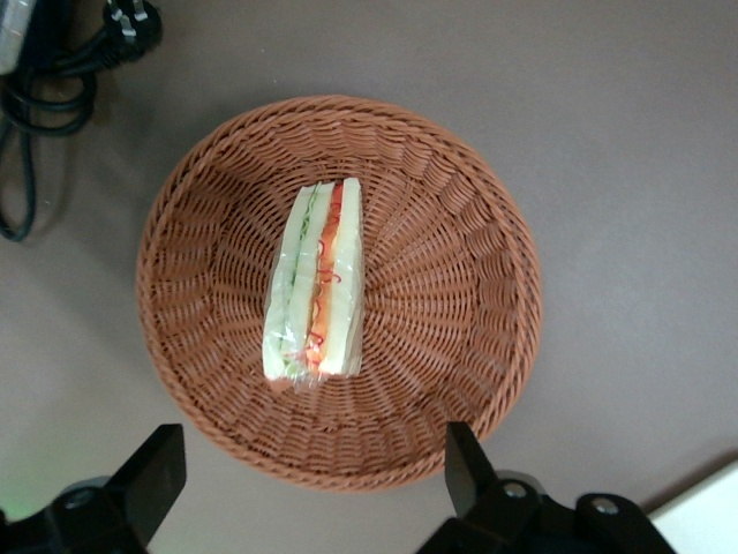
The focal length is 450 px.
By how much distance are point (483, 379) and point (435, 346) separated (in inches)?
1.78

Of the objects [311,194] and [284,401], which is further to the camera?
[284,401]

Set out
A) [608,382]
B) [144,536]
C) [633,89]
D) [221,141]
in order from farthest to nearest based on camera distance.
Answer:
1. [608,382]
2. [633,89]
3. [221,141]
4. [144,536]

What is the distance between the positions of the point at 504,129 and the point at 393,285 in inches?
5.59

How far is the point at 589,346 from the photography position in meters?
0.361

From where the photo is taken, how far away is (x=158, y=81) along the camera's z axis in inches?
13.66

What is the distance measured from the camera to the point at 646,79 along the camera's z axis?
1.026 ft

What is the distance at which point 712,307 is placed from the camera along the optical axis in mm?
344

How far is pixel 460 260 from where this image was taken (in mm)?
342

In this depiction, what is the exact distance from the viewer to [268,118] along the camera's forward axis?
0.953ft

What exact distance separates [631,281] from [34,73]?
481 mm

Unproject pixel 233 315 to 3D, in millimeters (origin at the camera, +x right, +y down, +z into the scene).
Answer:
(-116, 27, 374)

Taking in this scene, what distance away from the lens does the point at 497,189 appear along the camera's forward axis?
0.288 meters

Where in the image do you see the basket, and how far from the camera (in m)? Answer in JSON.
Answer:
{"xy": [462, 313], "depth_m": 0.351}

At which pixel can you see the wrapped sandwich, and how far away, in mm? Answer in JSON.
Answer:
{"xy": [314, 285], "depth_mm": 274}

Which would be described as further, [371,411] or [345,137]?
[371,411]

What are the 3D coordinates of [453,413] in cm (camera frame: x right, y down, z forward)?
(6.3, 10.1, 34.6)

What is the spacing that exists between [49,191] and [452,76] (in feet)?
1.132

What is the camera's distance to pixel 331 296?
0.886 feet
